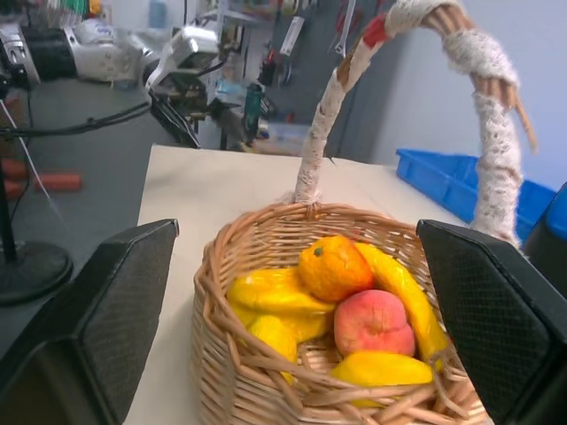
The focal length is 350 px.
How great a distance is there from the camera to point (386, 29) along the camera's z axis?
0.20 metres

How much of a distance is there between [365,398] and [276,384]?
3.8 cm

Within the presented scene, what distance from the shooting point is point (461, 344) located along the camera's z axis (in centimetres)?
7.8

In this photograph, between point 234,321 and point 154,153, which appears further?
point 154,153

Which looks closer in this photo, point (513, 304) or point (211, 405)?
point (513, 304)

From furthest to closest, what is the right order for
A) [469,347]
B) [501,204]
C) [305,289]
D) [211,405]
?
[305,289], [211,405], [501,204], [469,347]

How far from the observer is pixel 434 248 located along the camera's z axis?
9.3 cm

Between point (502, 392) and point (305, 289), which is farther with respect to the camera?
point (305, 289)

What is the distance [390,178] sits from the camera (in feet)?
2.51

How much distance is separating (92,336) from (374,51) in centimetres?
22.5

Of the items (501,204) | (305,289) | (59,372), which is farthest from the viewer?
(305,289)

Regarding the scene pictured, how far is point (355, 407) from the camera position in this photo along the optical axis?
5.60 inches

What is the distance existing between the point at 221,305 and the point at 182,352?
4.39 inches

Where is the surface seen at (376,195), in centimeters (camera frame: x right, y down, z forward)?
(18.4, -2.9, 66.6)

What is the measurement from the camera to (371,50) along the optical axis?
0.724 feet

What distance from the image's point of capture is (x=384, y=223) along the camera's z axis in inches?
11.87

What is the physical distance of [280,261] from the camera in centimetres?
31.4

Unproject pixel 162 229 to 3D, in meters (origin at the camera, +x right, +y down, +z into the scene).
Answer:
(-0.030, 0.005, 0.089)

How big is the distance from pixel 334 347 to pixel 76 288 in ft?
0.82

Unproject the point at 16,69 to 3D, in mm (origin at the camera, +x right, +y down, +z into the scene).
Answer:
(-274, -147, 360)

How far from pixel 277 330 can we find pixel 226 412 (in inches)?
2.45

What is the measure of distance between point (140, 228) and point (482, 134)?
5.39 inches

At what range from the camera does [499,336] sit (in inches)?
2.58
